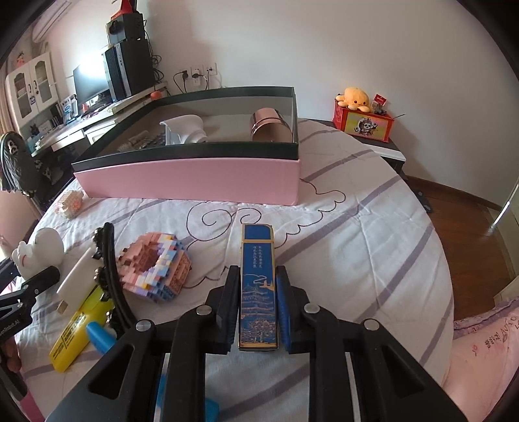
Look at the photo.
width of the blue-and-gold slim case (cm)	1.8
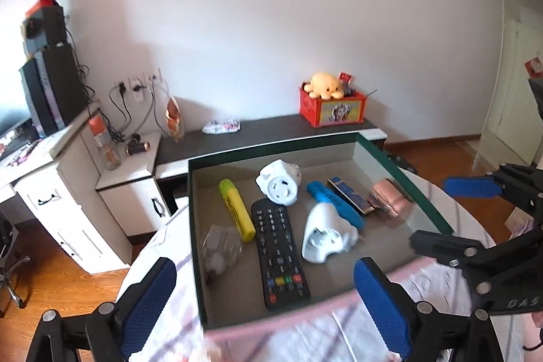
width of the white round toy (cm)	5.1
